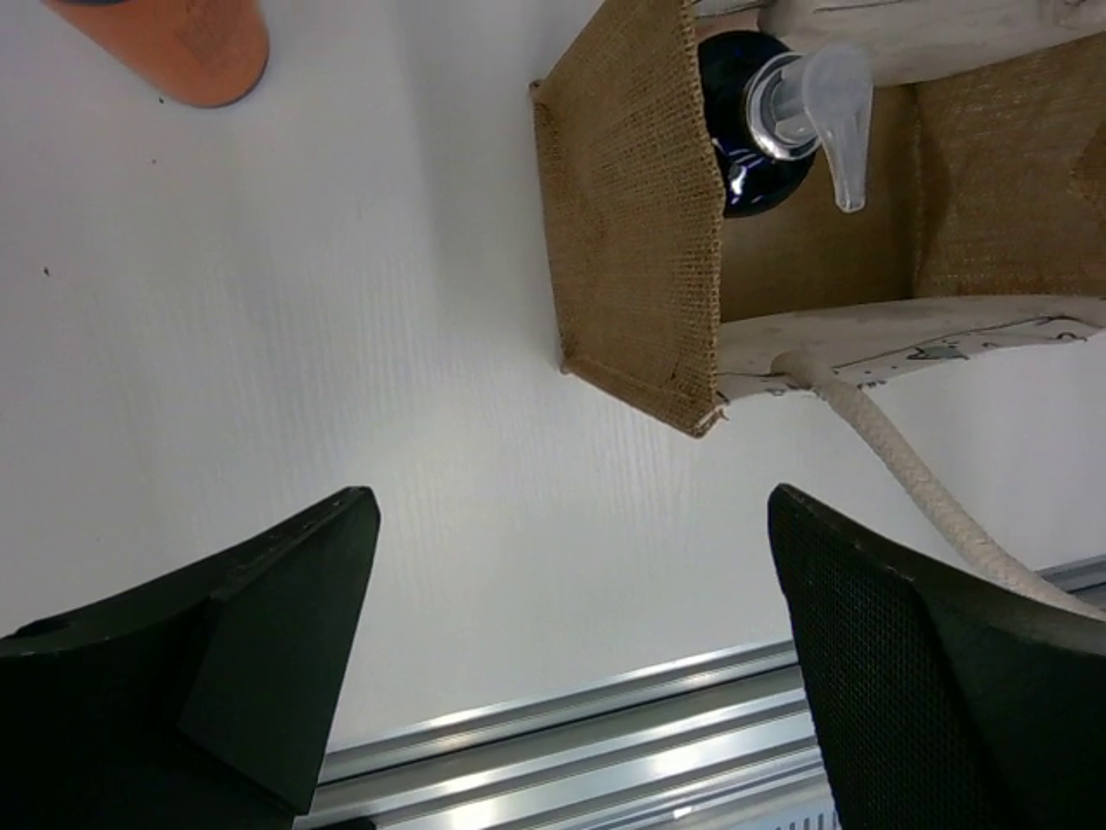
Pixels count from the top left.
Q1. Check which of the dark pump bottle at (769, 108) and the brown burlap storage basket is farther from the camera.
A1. The brown burlap storage basket.

